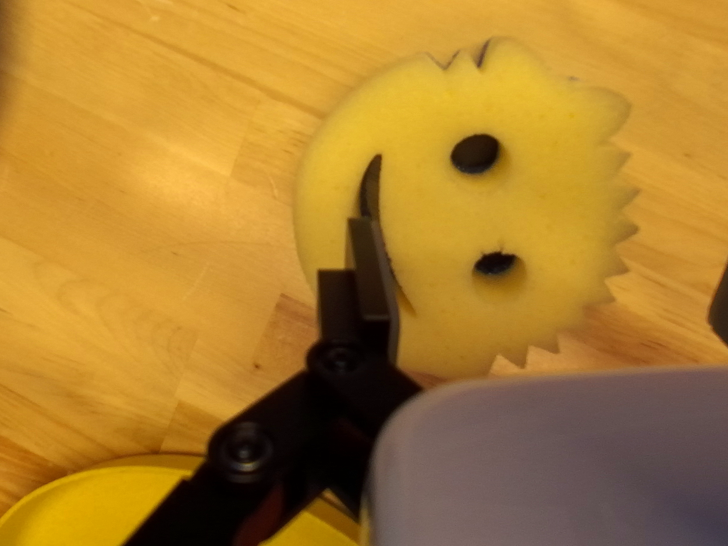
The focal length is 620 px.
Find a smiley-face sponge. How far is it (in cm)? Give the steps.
Location: (505, 195)
Edges: (295, 220), (632, 197)
Size in pixels = √((632 − 295)² + (220 − 197)²) = 338 px
Physical size ≈ 10.2 cm
Distance = focal length × physical size / size in pixels = 620 × 10.2 / 338 = 18.7 cm
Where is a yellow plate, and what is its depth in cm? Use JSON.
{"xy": [82, 511], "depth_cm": 30.9}
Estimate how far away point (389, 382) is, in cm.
9.8
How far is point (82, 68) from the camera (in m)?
0.239
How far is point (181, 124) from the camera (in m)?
0.237
